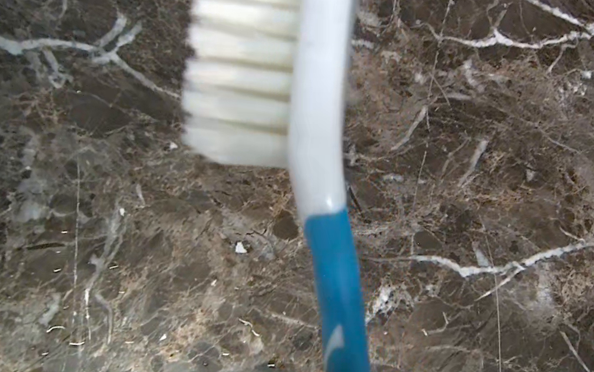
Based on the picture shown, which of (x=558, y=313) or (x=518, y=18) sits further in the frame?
(x=518, y=18)

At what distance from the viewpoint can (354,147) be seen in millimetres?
263

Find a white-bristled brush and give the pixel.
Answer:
[322,97]

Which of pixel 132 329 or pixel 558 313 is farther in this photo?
pixel 558 313

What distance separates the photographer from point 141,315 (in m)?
0.225

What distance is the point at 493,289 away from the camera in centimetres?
26.5

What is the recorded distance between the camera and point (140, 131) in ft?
0.791

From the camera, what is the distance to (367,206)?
0.258m

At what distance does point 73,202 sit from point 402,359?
21.1cm

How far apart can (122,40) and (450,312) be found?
0.258 metres

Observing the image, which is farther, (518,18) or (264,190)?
(518,18)

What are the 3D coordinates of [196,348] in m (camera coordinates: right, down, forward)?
(-0.055, 0.086, 0.227)

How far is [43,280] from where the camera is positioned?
22.1 centimetres

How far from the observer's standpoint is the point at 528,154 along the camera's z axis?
287 millimetres

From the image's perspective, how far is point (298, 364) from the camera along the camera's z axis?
234 millimetres

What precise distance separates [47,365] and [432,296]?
22.4 centimetres

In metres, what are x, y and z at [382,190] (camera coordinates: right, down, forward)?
(0.058, 0.003, 0.261)
